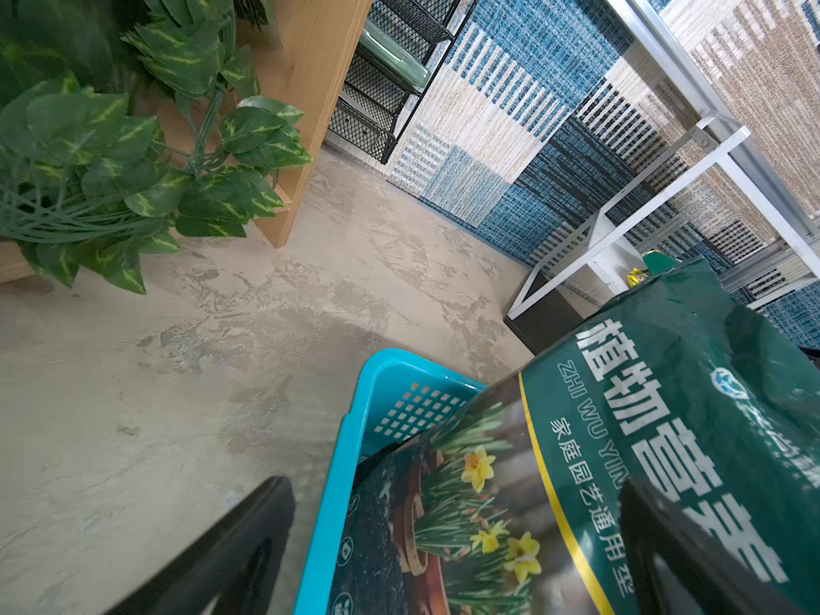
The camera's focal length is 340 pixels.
lateral delta fingertips to the bag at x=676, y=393
A rough figure will do. Tell me briefly.
Roughly 0.12 meters right.
How far is the bag beyond where the jaws currently end, along the gripper axis? A rough figure will do. Tell me briefly.
Around 0.09 meters to go.
